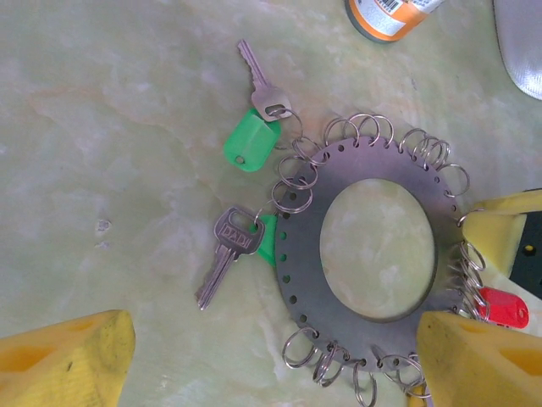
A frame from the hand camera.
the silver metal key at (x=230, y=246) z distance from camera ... 0.173 m.
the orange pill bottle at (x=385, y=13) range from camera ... 0.204 m.
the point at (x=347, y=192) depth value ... 0.204 m.
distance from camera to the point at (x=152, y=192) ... 0.166 m.
